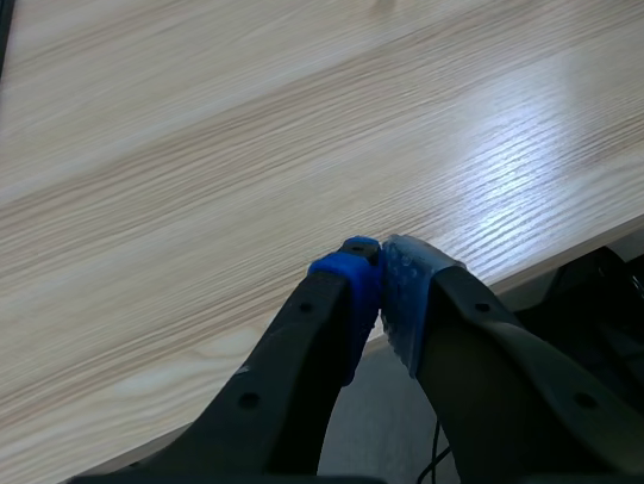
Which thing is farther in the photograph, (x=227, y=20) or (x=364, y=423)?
(x=364, y=423)

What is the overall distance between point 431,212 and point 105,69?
0.317 meters

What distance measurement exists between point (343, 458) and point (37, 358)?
75.0 cm

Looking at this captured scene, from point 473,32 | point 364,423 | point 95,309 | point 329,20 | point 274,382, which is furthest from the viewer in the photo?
point 364,423

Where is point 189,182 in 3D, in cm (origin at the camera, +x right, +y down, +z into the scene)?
(-8.5, -3.8, 30.6)

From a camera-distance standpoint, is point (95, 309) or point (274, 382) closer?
point (274, 382)

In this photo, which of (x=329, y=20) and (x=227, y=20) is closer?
(x=329, y=20)

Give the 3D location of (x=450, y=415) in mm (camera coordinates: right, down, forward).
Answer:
(26, 35, 92)

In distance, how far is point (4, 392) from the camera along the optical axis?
0.835 ft

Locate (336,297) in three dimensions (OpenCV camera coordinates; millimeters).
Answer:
(3, 11, 94)

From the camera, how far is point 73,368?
9.94 inches

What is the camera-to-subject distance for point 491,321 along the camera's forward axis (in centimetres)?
8.3

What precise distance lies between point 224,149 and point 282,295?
122 millimetres

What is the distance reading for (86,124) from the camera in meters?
0.367

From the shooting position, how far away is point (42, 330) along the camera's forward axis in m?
0.271

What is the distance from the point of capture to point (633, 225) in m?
0.226

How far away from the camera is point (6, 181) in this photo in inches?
13.82

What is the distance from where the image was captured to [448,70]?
306 mm

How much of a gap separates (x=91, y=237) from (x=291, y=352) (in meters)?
0.265

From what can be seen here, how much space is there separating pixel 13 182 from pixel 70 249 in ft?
0.315

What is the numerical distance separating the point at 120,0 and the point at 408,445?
2.727 ft

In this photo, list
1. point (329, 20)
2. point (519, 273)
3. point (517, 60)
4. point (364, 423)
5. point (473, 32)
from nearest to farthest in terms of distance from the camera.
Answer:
1. point (519, 273)
2. point (517, 60)
3. point (473, 32)
4. point (329, 20)
5. point (364, 423)

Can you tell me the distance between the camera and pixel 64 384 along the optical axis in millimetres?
248
